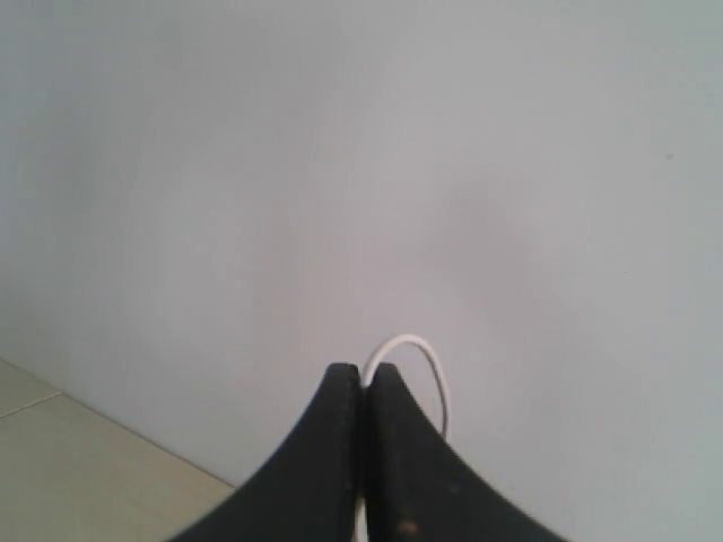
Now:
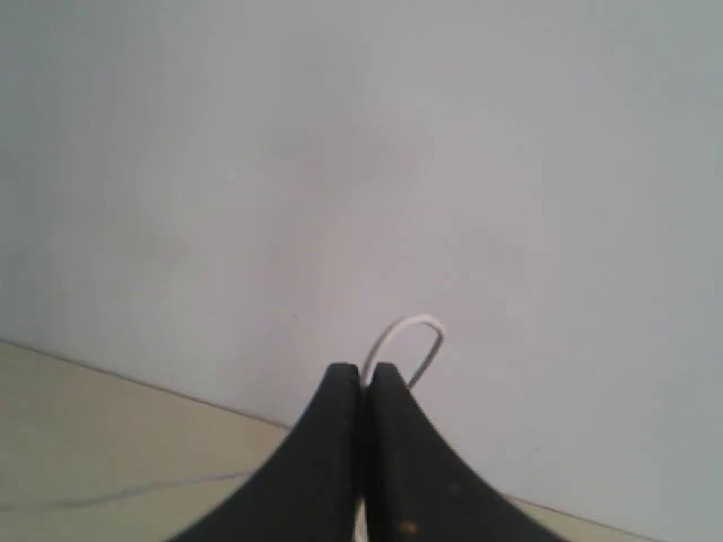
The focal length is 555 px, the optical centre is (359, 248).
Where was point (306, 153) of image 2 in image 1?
[544, 323]
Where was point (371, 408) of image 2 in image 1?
on the gripper
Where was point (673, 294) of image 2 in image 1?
out of view
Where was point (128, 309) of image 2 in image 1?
hidden
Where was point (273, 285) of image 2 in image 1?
[496, 460]
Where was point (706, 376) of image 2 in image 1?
out of view
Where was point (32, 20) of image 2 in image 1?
[292, 194]
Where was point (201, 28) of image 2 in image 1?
[444, 202]
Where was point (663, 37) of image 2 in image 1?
out of view
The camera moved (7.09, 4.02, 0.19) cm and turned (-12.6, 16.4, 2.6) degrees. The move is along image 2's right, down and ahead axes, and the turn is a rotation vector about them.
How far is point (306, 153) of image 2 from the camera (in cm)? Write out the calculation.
Match in image 1: (544, 323)
Lens distortion: small
Without the rotation = (544, 323) rotated by (12.6, -16.4, -2.6) degrees = (378, 194)
Disparity in x = 378 - 306 = 72 px
Pixels from centre = 378 - 359 = 19 px
Depth = (focal length * move right - pixels from centre * move ahead) / disparity = (555 * 7.09 - 19 * 0.19) / 72 = (3934.95 - 3.61) / 72 = 3931.34 / 72 = 54.6 cm
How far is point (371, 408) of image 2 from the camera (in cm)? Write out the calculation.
Match in image 1: it moves with the camera, so can't triangulate
Estimated depth: about 10.1 cm
